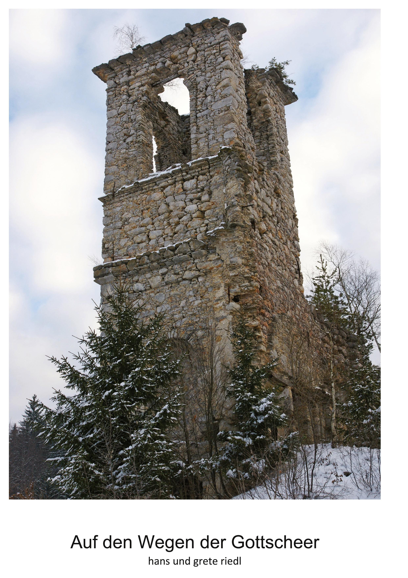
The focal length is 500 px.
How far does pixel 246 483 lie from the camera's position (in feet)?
19.5

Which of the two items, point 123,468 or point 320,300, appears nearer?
point 123,468

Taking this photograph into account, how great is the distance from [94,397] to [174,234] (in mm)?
4129

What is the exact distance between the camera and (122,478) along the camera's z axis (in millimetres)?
5477

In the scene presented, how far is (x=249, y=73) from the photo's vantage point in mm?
11781

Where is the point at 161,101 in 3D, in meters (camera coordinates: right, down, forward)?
(-0.98, -4.34, 11.55)

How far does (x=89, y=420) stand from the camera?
5.85 meters

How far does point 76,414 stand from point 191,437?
2.15 meters

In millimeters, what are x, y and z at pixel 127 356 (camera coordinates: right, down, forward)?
(-957, 848, 6281)

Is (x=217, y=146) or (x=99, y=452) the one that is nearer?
(x=99, y=452)

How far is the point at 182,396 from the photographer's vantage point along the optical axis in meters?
6.71

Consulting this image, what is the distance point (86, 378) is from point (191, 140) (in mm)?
5958

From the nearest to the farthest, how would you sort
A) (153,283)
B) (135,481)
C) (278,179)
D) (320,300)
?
(135,481)
(153,283)
(278,179)
(320,300)

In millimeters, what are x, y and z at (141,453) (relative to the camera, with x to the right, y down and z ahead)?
(-692, 1819, 5547)

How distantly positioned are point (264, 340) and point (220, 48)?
20.6 feet

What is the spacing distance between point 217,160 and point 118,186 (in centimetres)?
233

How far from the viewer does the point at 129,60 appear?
11.3m

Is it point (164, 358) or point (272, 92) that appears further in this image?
point (272, 92)

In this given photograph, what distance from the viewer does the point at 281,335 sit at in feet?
28.2

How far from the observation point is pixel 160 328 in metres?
6.89

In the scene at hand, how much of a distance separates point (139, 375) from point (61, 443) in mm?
1188

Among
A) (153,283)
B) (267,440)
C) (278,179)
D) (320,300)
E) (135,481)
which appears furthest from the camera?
(320,300)

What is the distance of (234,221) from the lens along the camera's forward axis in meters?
8.52
